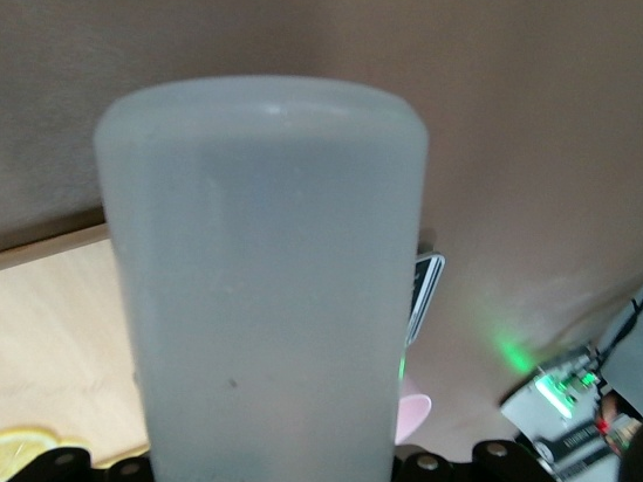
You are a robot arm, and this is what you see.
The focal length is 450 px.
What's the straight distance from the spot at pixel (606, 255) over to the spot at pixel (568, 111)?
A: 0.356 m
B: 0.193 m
A
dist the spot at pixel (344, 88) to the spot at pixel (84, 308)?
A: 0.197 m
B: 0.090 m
A
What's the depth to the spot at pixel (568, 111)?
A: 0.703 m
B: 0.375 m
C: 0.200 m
B
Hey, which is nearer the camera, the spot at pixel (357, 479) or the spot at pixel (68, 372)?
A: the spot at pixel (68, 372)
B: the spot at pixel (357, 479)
B
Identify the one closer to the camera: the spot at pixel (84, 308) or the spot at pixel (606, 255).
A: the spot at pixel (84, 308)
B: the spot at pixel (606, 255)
A
